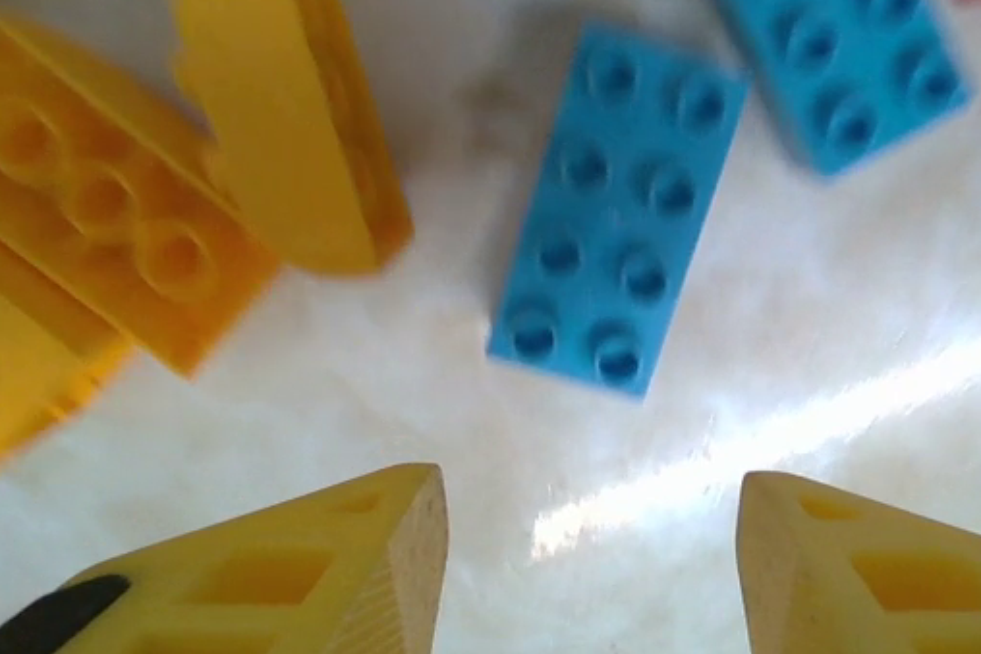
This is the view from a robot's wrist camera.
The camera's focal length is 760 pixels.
What's your best estimate of how long the blue brick at column 620, row 213 is?
A: 5.4 inches
B: 2.5 inches
-> B
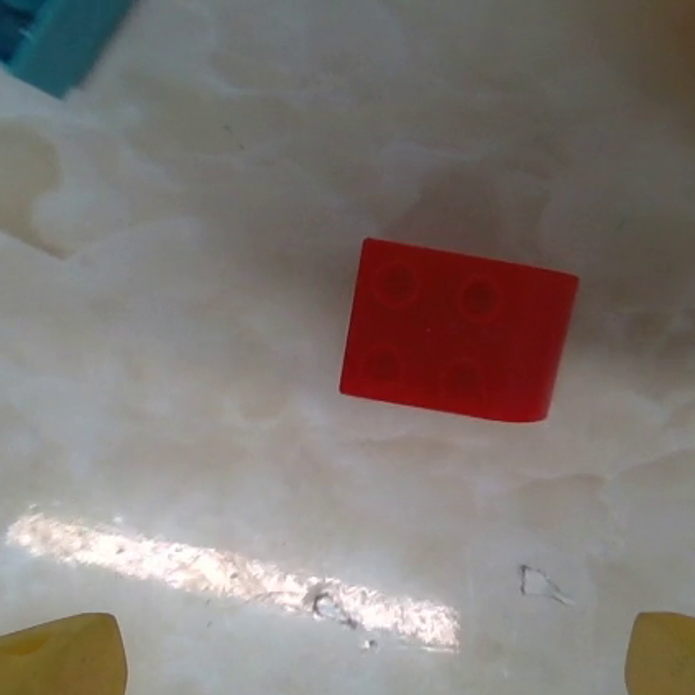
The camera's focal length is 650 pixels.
What's your best estimate of how long the red lego at column 457, row 329 is?
A: 0.8 inches
B: 1.8 inches
-> B
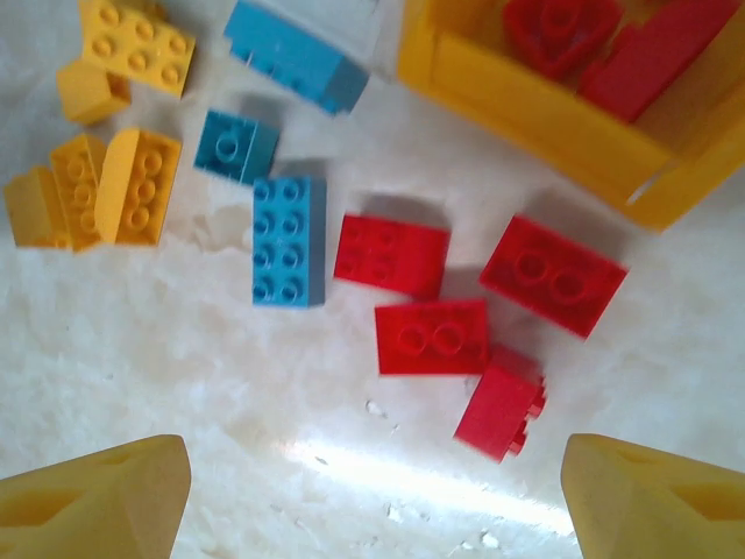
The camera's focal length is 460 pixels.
What's your best estimate of how long the blue lego at column 288, row 239 is?
A: 5.0 inches
B: 0.6 inches
C: 1.2 inches
D: 2.4 inches
-> D
